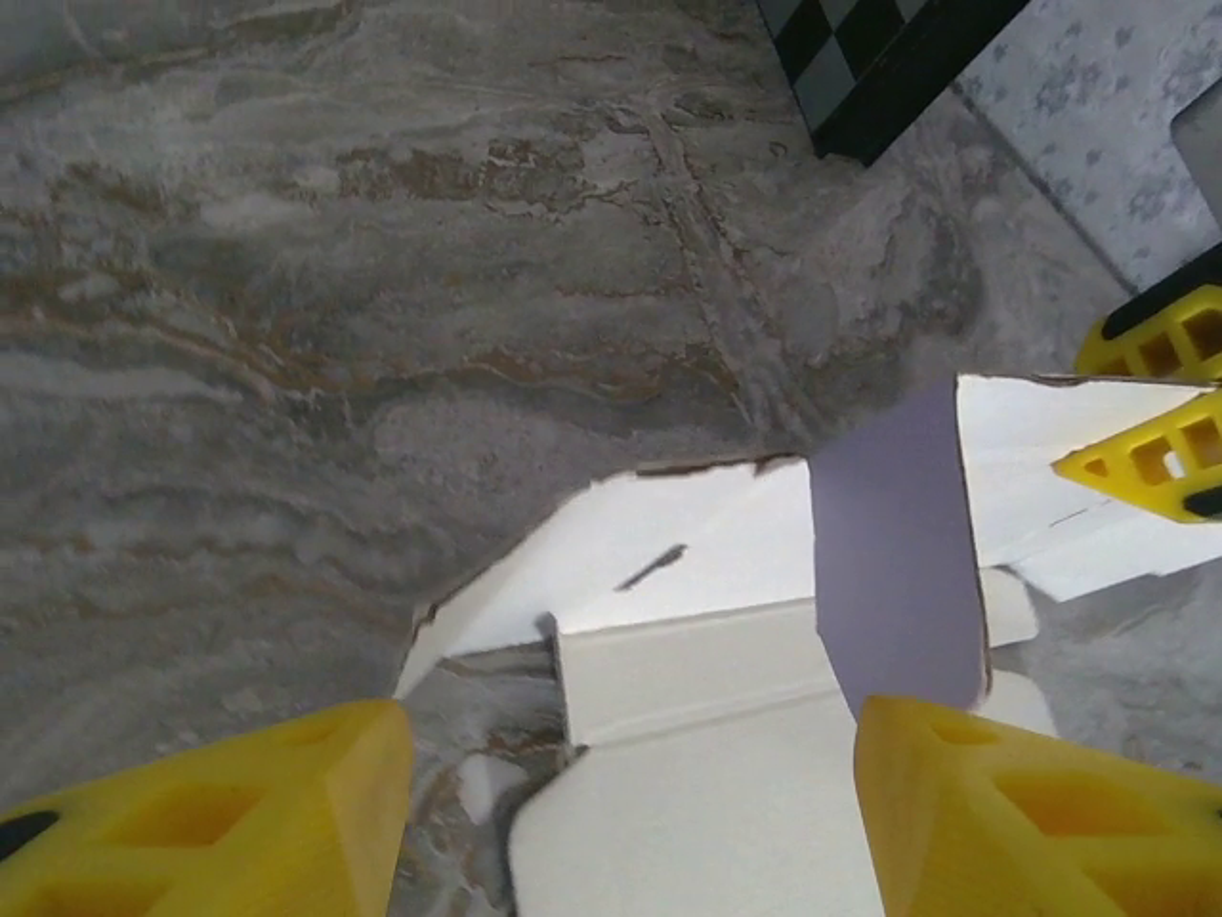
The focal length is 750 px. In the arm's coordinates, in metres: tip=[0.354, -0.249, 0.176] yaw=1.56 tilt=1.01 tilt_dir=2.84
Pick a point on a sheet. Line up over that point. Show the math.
Sheet: pixel (726, 765)
Where the gripper would land: (411, 811)
Error right in the image ≈ 0.110 m
Error up in the image ≈ 0.019 m
Image right, in the arm's axes = (cos(yaw), sin(yaw)) = (cos(1.56), sin(1.56)) = (0.011, 1.000)
Image up, in the arm's axes = (-sin(yaw), cos(yaw)) = (-1.000, 0.011)
Move = error right × image right + error up × image up = 0.110 × (0.011, 1.000) + 0.019 × (-1.000, 0.011) = (-0.018, 0.110) m
Goal = tip + move = (0.354, -0.249) + (-0.018, 0.110) = (0.336, -0.139) m
Length of the move = √((-0.018)² + 0.110²) = 0.111 m
Lined up before moving (within 0.02 m)? 0.111 ≥ 0.02, so no
